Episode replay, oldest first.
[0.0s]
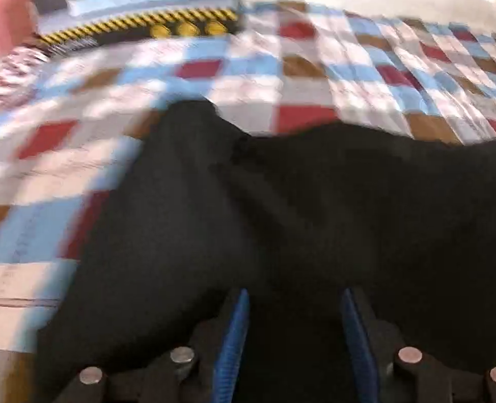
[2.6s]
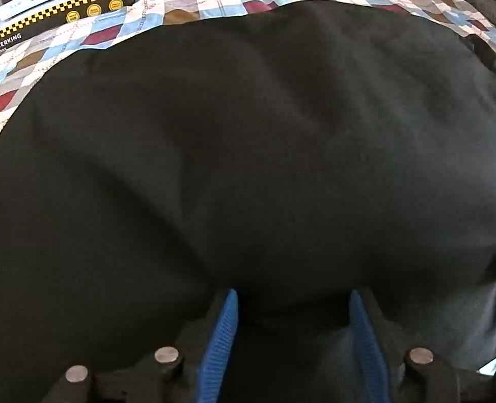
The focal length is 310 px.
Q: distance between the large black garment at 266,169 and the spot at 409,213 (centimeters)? 6.7 cm
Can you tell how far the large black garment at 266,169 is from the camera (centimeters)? 14.0 cm
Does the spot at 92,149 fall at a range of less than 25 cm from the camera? Yes
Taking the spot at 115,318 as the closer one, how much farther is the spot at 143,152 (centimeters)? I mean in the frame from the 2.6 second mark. 3.8 cm
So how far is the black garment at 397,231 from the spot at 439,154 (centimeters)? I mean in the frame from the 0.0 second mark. 5.9 cm
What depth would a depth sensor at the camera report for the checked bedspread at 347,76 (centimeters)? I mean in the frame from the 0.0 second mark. 41.6 cm
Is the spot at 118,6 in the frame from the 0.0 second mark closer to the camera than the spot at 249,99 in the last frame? No
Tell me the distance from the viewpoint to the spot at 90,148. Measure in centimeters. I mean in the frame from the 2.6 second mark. 15.8 cm
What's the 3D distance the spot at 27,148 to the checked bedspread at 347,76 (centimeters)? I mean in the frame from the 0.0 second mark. 44.2 cm
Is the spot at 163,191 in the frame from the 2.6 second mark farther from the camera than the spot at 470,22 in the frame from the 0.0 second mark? No
